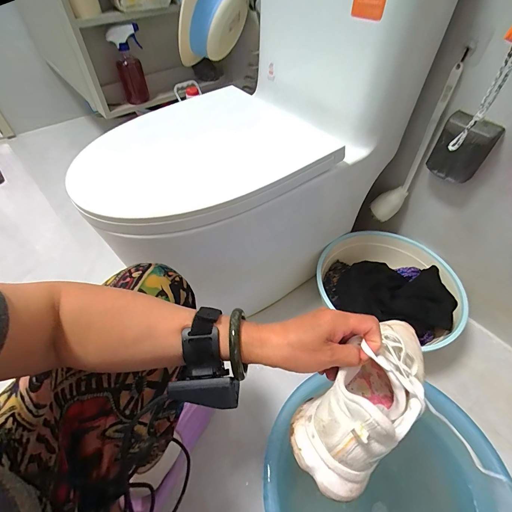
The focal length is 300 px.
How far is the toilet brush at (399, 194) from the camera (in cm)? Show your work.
Edge pixels: (463, 63), (373, 215)
True size parallel to the image plane ≈ 42.0 cm
Size in the image = √((463 - 373)² + (215 - 63)²) = 177 px
Depth = focal length · true size / size in the image = 300 · 42.0 / 177 = 71.2 cm
